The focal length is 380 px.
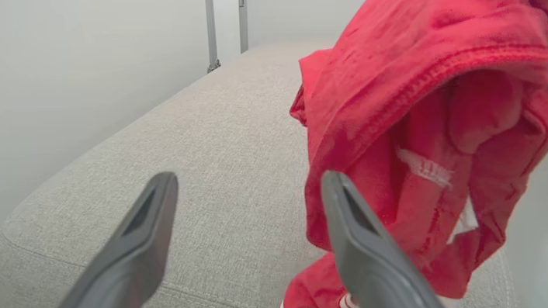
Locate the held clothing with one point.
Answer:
(431, 97)

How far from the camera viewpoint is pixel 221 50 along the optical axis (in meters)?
1.56

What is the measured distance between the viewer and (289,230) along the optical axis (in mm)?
353

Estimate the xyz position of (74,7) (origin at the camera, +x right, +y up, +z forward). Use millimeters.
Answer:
(-432, 320, 808)

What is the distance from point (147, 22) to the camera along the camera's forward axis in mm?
1077

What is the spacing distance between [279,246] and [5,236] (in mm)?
306

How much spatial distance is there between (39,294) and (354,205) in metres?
0.39

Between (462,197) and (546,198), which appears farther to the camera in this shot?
(546,198)

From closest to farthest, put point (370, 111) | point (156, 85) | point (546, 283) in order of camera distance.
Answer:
point (370, 111) → point (546, 283) → point (156, 85)

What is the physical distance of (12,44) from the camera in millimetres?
676

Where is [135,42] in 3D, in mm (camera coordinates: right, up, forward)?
(-378, 307, 1031)

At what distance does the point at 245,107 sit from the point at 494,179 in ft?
1.50

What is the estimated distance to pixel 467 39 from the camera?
0.379 feet

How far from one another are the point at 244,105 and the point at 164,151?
16.4 cm

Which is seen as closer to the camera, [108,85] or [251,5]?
[108,85]

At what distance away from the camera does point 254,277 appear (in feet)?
1.05

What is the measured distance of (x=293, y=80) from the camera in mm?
707

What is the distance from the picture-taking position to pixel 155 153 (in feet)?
1.59
